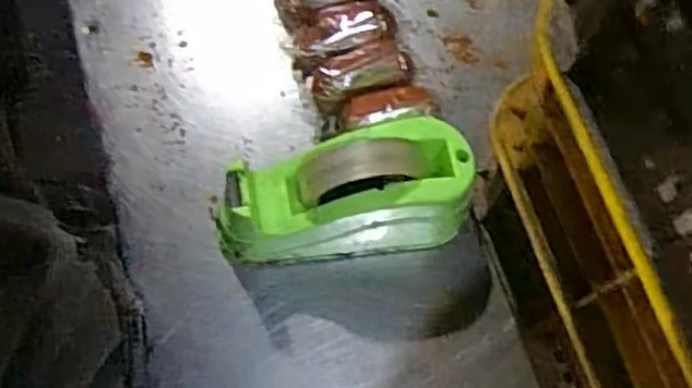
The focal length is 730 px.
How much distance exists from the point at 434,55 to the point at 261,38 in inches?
6.59

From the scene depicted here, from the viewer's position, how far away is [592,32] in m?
0.346

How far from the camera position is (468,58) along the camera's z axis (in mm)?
690

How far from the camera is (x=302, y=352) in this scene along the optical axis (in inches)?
23.91

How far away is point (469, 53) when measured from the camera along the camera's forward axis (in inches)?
27.19

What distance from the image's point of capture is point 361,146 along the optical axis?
1.719 ft

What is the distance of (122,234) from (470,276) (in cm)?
30.5

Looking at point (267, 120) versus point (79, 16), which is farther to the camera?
point (79, 16)

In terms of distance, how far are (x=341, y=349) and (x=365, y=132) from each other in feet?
0.611

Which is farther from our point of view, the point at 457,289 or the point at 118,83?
the point at 118,83

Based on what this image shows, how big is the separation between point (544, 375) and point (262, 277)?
24.4 centimetres

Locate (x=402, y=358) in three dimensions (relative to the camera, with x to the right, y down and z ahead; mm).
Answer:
(46, 136, 603)

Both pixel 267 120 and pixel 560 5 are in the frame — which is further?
pixel 267 120

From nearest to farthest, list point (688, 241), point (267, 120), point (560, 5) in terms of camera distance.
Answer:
point (688, 241) < point (560, 5) < point (267, 120)

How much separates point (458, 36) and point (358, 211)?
0.245 metres

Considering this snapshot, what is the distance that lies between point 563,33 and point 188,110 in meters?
0.407

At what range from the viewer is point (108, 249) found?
0.611 metres

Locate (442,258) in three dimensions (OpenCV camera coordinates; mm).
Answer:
(83, 56, 626)

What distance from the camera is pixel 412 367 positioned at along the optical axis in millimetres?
600

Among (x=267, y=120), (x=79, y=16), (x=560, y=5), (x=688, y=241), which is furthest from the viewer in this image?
(x=79, y=16)

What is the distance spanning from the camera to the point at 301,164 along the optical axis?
21.81 inches

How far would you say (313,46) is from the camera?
23.97 inches

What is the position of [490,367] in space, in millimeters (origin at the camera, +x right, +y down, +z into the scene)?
(117, 140, 590)
